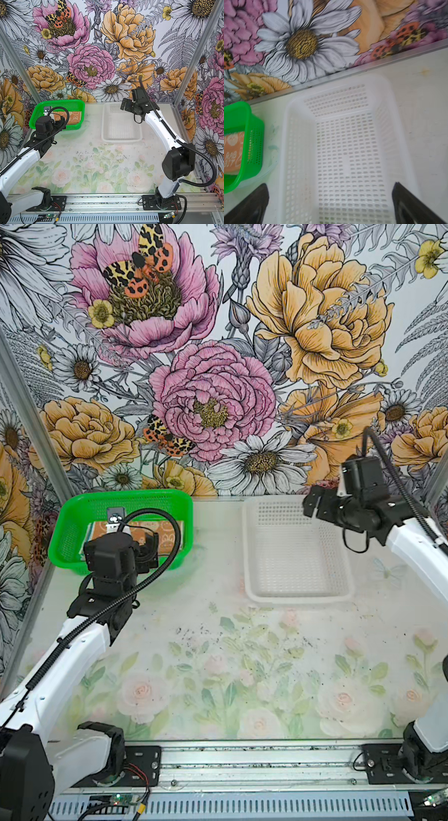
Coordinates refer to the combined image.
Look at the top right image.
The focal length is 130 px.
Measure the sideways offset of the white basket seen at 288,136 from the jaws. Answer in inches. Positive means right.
-4.1
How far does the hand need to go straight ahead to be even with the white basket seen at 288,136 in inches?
8.1
